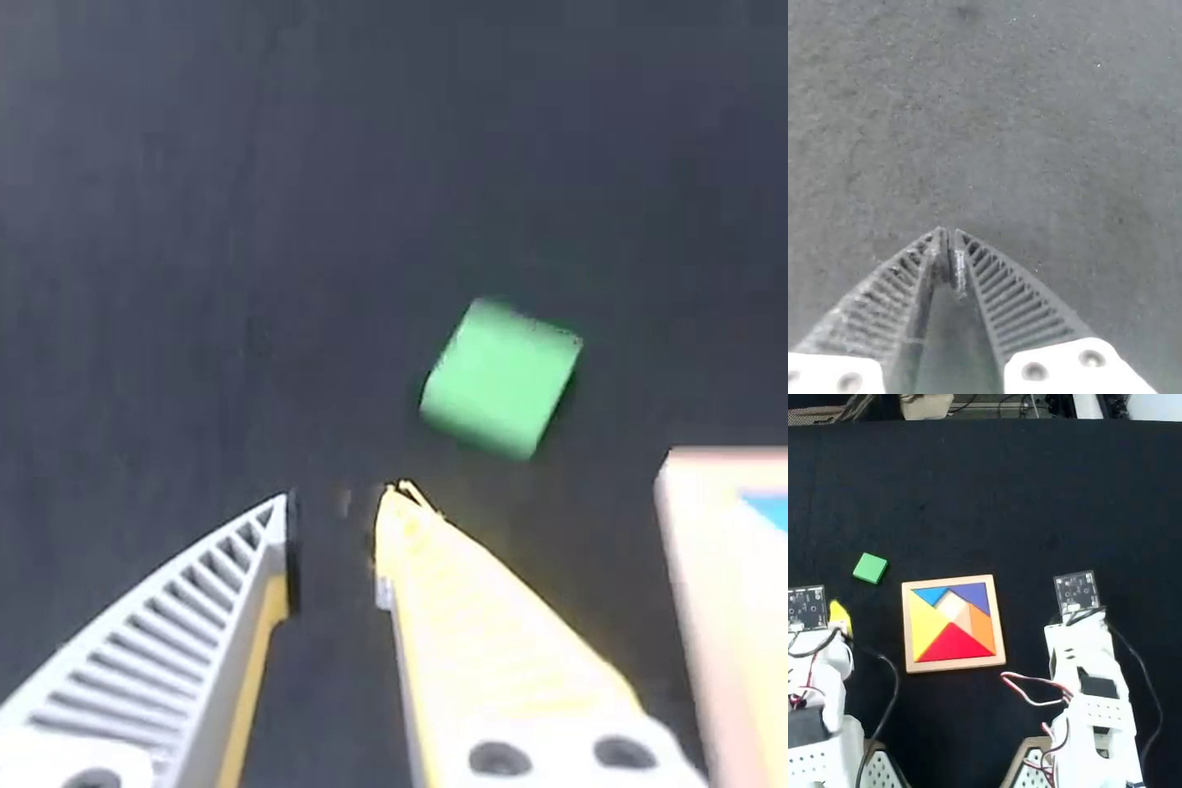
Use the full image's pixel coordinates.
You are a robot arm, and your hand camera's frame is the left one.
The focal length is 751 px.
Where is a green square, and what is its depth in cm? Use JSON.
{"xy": [500, 379], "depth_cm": 21.6}
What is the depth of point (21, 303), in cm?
25.6
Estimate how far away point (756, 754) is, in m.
0.17
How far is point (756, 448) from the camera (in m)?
0.21
